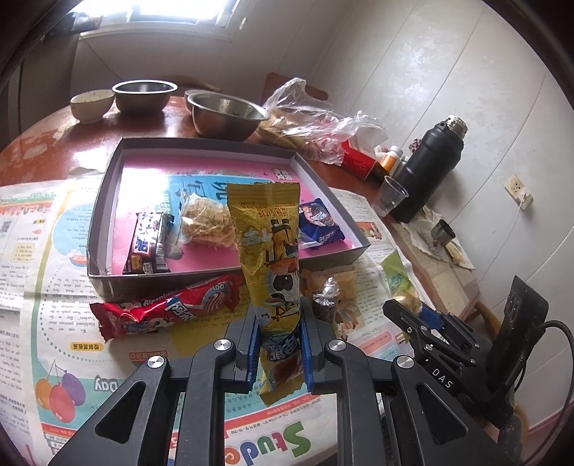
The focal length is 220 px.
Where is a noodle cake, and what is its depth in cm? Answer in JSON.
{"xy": [206, 224], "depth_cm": 19.1}
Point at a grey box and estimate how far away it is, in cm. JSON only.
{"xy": [108, 283], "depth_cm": 11.9}
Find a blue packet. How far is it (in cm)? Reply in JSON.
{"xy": [319, 222], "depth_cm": 26.0}
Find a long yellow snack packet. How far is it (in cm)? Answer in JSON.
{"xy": [271, 247], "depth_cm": 9.1}
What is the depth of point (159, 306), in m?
0.13
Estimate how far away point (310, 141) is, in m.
0.45
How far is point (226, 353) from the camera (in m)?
0.07
